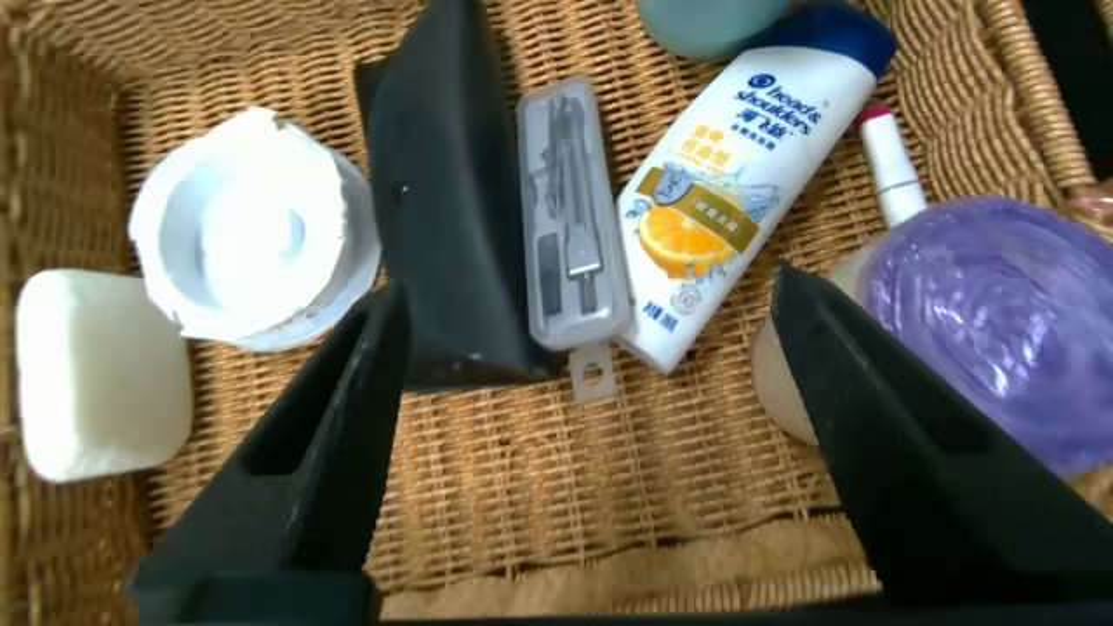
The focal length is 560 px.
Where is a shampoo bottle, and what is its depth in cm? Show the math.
Position in the image: (739, 174)
Edges: (671, 127), (787, 210)
Size in pixels = √((787 - 671)² + (210 - 127)²) = 143 px
Physical size ≈ 5.7 cm
Depth = focal length × physical size / size in pixels = 560 × 5.7 / 143 = 22.3 cm
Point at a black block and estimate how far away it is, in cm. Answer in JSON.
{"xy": [442, 207], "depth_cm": 23.9}
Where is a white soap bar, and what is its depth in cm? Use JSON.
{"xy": [96, 376], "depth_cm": 22.2}
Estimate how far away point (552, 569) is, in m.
0.238
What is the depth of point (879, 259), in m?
0.132
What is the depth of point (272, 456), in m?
0.082
